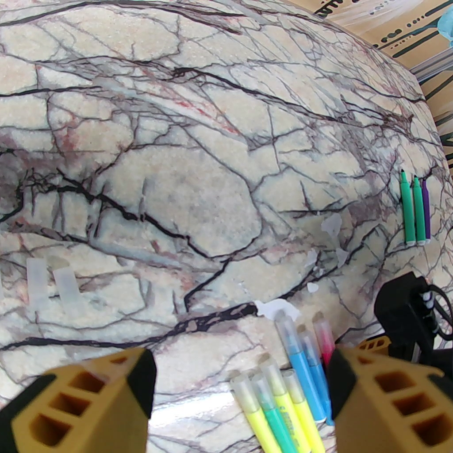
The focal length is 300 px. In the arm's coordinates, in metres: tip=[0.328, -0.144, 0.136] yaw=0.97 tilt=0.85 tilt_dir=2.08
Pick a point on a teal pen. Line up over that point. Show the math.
Teal pen: pixel (262, 389)
Where the gripper would land: (148, 321)
Offset right in the picture ≈ 0.092 m
Offset up in the picture ≈ -0.065 m
Picture right, in the arm's axes = (cos(yaw), sin(yaw)) = (cos(0.97), sin(0.97)) = (0.565, 0.825)
Picture up, in the arm's axes = (-sin(yaw), cos(yaw)) = (-0.825, 0.565)
Move = offset right × picture right + offset up × picture up = 0.092 × (0.565, 0.825) + (-0.065) × (-0.825, 0.565) = (0.106, 0.039) m
New position = tip + move = (0.328, -0.144) + (0.106, 0.039) = (0.434, -0.105) m
Distance to move = √(0.106² + 0.039²) = 0.113 m
Lined up already (within 0.02 m)? 0.113 ≥ 0.02, so no
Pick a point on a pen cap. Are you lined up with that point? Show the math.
Pen cap: pixel (240, 384)
Where the gripper would land: (148, 321)
Offset right in the picture ≈ 0.073 m
Offset up in the picture ≈ -0.057 m
Picture right, in the arm's axes = (cos(yaw), sin(yaw)) = (cos(0.97), sin(0.97)) = (0.565, 0.825)
Picture up, in the arm's axes = (-sin(yaw), cos(yaw)) = (-0.825, 0.565)
Move = offset right × picture right + offset up × picture up = 0.073 × (0.565, 0.825) + (-0.057) × (-0.825, 0.565) = (0.088, 0.028) m
New position = tip + move = (0.328, -0.144) + (0.088, 0.028) = (0.416, -0.116) m
Distance to move = √(0.088² + 0.028²) = 0.092 m
Lined up (within 0.02 m)? 0.092 ≥ 0.02, so no
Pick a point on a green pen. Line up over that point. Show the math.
Green pen: pixel (405, 189)
Where the gripper would land: (148, 321)
Offset right in the picture ≈ 0.363 m
Offset up in the picture ≈ 0.164 m
Picture right, in the arm's axes = (cos(yaw), sin(yaw)) = (cos(0.97), sin(0.97)) = (0.565, 0.825)
Picture up, in the arm's axes = (-sin(yaw), cos(yaw)) = (-0.825, 0.565)
Move = offset right × picture right + offset up × picture up = 0.363 × (0.565, 0.825) + 0.164 × (-0.825, 0.565) = (0.070, 0.392) m
New position = tip + move = (0.328, -0.144) + (0.070, 0.392) = (0.398, 0.248) m
Distance to move = √(0.070² + 0.392²) = 0.398 m
Lined up already (within 0.02 m)? 0.398 ≥ 0.02, so no
